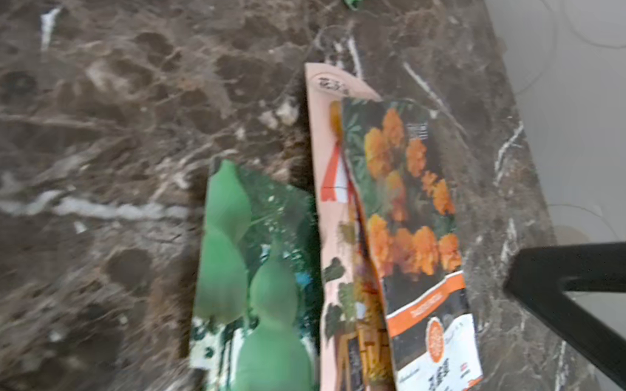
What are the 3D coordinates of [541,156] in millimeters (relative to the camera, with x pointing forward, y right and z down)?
(502, 243, -36)

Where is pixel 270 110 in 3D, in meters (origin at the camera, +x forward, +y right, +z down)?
(0.203, -0.022, -0.038)

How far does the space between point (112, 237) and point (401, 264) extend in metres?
0.159

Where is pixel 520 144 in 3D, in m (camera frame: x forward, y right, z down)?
(0.424, 0.186, -0.041)

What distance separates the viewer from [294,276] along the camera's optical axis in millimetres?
185

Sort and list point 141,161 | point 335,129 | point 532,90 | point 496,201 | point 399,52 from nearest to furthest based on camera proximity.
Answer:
point 141,161 → point 335,129 → point 399,52 → point 496,201 → point 532,90

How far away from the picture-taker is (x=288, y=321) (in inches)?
6.89

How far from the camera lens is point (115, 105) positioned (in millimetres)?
144

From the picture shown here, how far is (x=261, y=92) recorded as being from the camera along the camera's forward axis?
20.1cm

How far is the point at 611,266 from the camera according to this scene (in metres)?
0.140

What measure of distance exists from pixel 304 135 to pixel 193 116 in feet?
0.218

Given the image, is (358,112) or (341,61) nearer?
(358,112)

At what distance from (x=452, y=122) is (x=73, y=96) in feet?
0.895

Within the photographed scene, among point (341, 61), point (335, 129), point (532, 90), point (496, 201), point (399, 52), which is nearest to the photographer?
point (335, 129)

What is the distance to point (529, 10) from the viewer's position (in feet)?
1.561

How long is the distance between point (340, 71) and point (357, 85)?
14 millimetres

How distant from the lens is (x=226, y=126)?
0.181 m

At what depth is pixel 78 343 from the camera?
11.6cm

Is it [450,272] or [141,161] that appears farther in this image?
[450,272]

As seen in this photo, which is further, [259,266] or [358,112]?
[358,112]

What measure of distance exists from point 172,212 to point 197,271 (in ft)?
0.077

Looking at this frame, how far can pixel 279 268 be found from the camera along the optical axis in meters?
0.179
